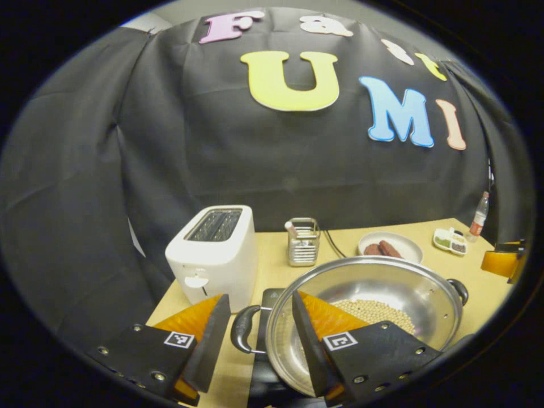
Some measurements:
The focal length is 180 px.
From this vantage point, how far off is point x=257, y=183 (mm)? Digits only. 584
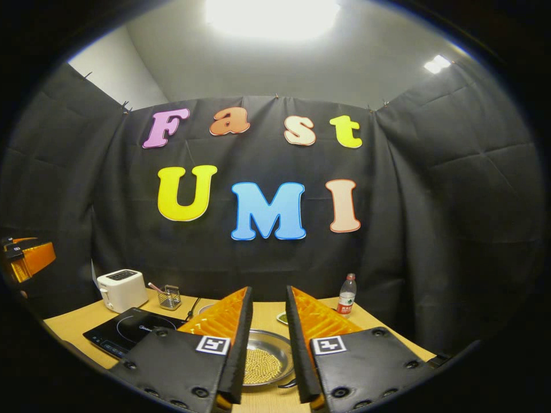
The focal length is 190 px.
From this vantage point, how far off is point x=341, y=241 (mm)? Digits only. 873
